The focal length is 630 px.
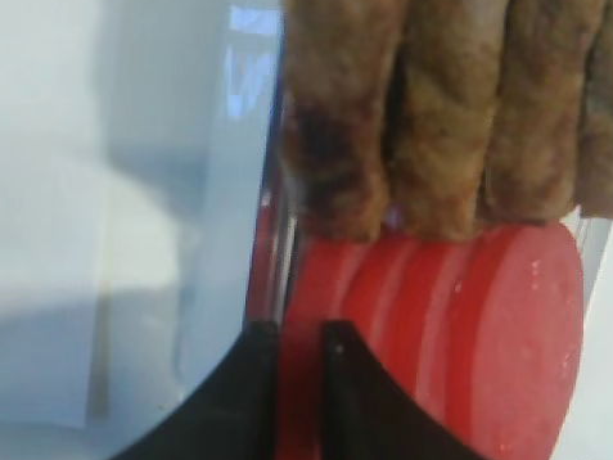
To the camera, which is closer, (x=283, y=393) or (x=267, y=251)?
(x=283, y=393)

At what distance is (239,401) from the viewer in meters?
0.09

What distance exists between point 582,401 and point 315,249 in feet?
0.51

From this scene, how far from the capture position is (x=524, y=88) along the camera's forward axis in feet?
0.36

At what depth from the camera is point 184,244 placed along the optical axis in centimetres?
16.4

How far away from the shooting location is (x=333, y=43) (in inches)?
3.20

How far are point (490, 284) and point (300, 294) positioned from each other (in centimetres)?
5.3

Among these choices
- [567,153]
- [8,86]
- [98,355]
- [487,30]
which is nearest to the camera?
[487,30]

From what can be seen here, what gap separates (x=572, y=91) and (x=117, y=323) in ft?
0.39

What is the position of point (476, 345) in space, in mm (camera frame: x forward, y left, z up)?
(146, -39, -27)

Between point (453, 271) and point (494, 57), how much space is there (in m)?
0.06

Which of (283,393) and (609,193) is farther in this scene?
(609,193)

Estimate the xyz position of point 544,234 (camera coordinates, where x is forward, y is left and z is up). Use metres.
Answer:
(0.172, -0.065, -0.001)

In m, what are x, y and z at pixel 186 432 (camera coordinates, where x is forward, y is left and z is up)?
(0.077, 0.015, -0.025)

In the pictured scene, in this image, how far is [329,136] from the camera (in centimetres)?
8.9

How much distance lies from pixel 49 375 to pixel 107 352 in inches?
0.60

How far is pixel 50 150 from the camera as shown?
5.81 inches

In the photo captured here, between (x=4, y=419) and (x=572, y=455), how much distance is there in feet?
0.65

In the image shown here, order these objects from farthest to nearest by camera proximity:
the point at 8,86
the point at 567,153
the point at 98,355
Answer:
the point at 98,355 > the point at 8,86 > the point at 567,153

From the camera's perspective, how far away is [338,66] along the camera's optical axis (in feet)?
0.27

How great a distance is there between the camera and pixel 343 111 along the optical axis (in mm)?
86

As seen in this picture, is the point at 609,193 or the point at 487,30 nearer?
the point at 487,30

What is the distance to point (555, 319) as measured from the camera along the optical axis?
0.18 m
